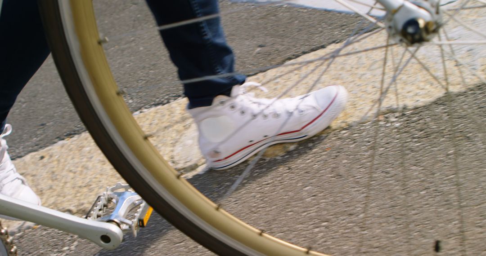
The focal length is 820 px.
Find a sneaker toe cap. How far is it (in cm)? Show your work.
Position in the image: (329, 95)
Endpoints: (315, 100), (345, 90)
Size in pixels = √((345 − 315)² + (100 − 90)²) = 32 px
Physical size ≈ 5.5 cm
Depth = focal length × physical size ÷ size in pixels = 820 × 5.5 ÷ 32 = 140.9 cm
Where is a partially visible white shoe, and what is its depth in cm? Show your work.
Position in the image: (261, 122)
Endpoints: (200, 137), (347, 99)
Size in pixels = √((347 − 200)² + (137 − 99)²) = 152 px
Physical size ≈ 25.7 cm
Depth = focal length × physical size ÷ size in pixels = 820 × 25.7 ÷ 152 = 138.6 cm
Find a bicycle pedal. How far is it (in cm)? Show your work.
Position in the image: (122, 209)
Endpoints: (94, 202), (150, 215)
Size in pixels = √((150 − 94)² + (215 − 202)²) = 57 px
Physical size ≈ 8.7 cm
Depth = focal length × physical size ÷ size in pixels = 820 × 8.7 ÷ 57 = 125.2 cm
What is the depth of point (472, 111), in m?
1.355
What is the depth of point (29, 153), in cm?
169.4
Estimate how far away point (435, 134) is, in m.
1.345
